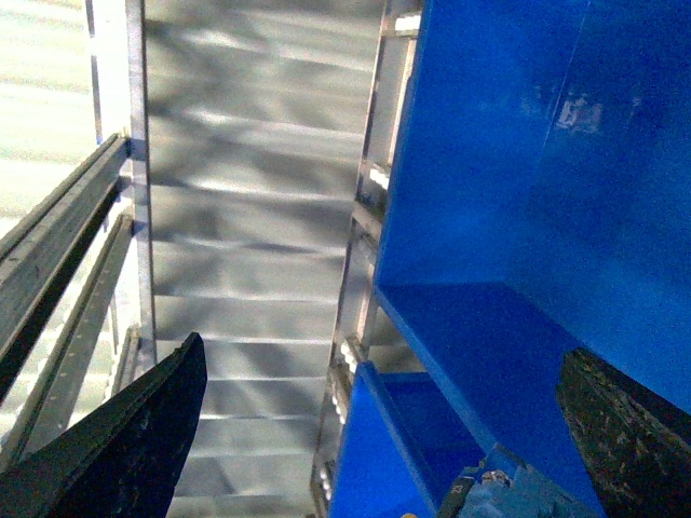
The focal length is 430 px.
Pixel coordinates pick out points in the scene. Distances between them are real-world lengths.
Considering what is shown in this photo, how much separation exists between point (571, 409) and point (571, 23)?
47.0 cm

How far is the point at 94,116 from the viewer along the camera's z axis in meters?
0.89

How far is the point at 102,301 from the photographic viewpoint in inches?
27.32

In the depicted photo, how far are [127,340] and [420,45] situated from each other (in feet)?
3.25

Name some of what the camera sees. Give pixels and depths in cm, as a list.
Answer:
- smooth-walled blue box (518, 216): 50.7 cm

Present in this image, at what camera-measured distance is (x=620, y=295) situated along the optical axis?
0.39 m

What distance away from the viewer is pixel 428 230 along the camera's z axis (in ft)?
1.61

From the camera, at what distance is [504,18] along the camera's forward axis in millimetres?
414

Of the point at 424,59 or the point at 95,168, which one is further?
the point at 95,168

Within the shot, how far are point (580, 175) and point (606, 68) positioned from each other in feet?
0.33

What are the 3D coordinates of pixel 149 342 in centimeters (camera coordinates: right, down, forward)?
(-50.9, 20.6, 111.1)

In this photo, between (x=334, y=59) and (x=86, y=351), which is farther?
(x=334, y=59)

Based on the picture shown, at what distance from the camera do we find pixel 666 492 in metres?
0.07

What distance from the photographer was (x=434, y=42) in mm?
412

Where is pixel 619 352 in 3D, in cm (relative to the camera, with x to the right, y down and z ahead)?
(24.7, 8.0, 38.5)

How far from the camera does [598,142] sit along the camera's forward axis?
16.36 inches

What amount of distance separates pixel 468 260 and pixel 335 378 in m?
0.79

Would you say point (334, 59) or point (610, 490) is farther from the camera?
point (334, 59)
